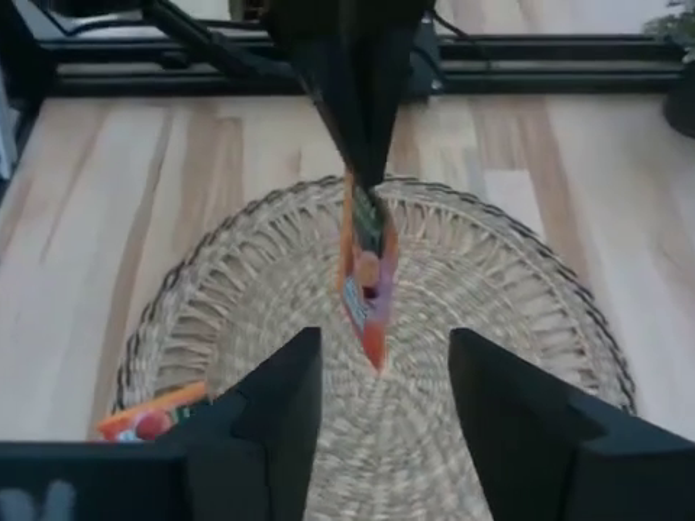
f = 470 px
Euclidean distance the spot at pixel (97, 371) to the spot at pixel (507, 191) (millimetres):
379
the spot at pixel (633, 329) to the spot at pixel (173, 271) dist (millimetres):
375
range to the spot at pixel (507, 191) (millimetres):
442
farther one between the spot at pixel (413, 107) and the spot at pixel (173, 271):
spot at pixel (413, 107)
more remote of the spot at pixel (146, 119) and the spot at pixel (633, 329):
spot at pixel (146, 119)
